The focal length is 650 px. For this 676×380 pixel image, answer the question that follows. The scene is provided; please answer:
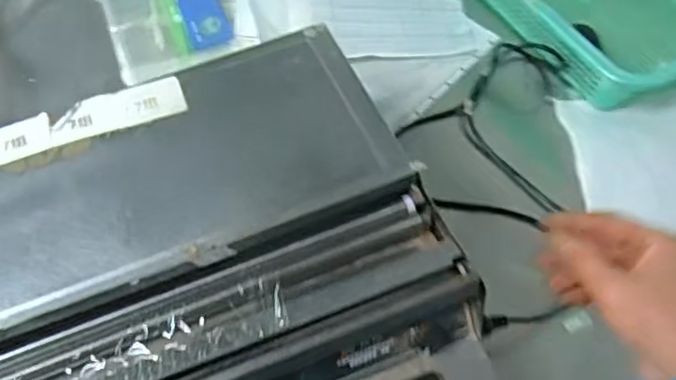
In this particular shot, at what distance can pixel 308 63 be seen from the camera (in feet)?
1.880

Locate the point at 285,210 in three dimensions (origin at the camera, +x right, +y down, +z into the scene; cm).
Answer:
(-4.3, 1.6, 50.4)

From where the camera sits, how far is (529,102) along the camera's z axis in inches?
33.82

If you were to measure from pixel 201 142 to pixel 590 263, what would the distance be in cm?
29.9

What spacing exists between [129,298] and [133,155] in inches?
4.72

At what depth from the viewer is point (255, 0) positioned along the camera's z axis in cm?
75.6

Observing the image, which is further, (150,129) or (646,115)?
(646,115)

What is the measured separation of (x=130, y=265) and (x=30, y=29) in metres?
0.465

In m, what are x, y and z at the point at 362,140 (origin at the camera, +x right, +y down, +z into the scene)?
(0.016, -0.040, 0.537)

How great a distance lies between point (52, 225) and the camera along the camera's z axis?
475 mm

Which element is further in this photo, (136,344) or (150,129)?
(150,129)

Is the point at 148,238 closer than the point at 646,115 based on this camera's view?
Yes

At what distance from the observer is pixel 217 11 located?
79.7 cm

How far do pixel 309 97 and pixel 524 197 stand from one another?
30.3cm

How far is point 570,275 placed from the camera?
18.27 inches

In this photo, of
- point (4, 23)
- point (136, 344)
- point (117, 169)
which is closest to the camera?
point (136, 344)

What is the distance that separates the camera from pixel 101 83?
0.745m

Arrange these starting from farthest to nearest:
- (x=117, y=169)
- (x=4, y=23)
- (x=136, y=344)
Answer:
(x=4, y=23) > (x=117, y=169) > (x=136, y=344)

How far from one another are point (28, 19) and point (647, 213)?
760 millimetres

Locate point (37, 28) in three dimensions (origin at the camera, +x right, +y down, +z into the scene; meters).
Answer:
(-0.381, -0.205, 0.779)

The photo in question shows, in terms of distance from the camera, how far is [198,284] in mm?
479

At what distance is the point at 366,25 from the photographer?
0.820 m

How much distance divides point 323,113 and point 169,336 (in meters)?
0.224
